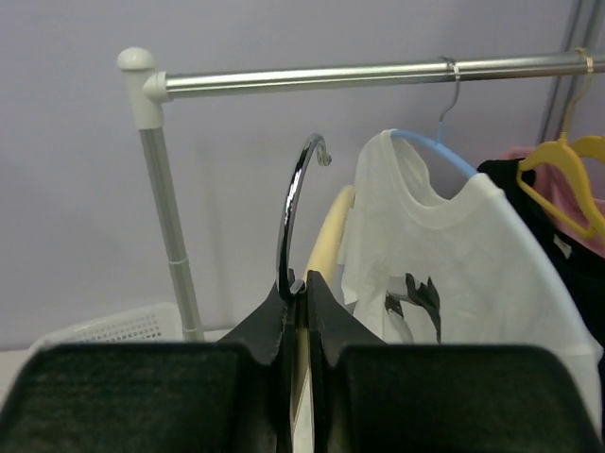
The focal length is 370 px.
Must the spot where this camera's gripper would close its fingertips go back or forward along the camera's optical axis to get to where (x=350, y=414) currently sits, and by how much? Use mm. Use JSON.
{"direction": "back", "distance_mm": 115}

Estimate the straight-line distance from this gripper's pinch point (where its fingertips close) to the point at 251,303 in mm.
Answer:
637

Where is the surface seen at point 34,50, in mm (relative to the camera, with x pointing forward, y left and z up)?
(494, 366, 243)

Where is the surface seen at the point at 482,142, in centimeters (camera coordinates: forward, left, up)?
(60.9, -29.2, 14.7)

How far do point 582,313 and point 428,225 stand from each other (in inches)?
6.15

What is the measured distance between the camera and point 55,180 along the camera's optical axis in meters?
0.590

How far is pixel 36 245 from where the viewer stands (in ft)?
2.135

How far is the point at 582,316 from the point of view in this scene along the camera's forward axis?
0.323m

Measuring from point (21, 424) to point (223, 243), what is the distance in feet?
2.171

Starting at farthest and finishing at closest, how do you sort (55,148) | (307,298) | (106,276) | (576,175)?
(106,276) > (55,148) > (576,175) > (307,298)

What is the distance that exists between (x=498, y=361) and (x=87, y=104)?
0.634 meters

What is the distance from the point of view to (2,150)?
0.559 m

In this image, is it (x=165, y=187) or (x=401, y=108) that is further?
(x=401, y=108)

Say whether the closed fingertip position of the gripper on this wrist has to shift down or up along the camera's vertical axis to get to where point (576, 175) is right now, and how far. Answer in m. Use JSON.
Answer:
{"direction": "up", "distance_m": 0.071}

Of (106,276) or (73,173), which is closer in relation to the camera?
(73,173)

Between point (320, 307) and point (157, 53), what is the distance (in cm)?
52.8

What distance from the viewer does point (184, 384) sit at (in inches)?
1.25

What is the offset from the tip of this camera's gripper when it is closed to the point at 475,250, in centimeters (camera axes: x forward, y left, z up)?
(17.6, -15.1, 0.2)

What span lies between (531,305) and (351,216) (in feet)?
1.221

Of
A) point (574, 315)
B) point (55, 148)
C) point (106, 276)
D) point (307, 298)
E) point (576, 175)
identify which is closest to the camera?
point (307, 298)

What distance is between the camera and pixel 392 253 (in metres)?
0.515

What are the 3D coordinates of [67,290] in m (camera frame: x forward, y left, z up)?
(0.709, 0.462, -0.115)

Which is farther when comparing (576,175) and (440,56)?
(440,56)

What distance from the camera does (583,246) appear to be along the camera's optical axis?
33.8 cm

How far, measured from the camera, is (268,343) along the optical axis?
0.255ft

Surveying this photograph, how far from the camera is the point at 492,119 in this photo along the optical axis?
0.590 metres

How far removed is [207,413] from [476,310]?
13.94 inches
